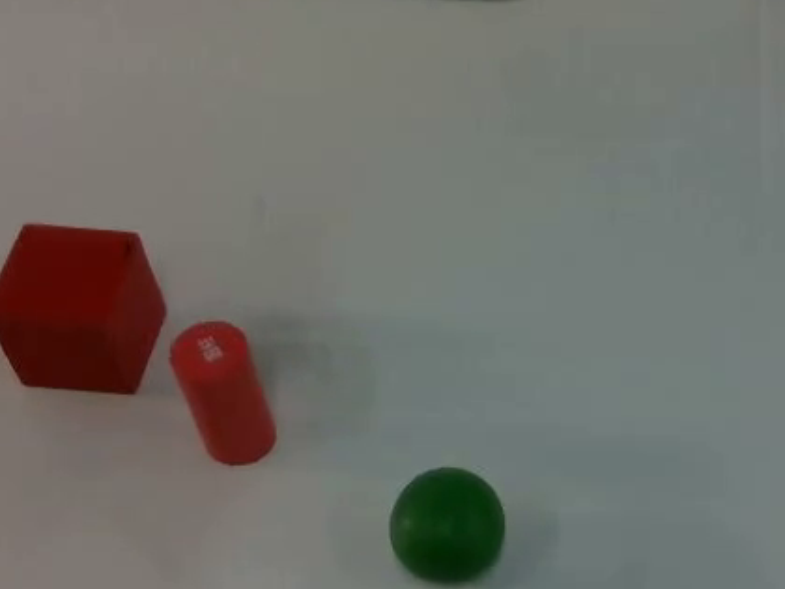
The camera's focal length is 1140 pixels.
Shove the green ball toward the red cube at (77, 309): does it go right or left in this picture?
left
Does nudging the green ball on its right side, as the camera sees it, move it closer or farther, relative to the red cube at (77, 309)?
closer
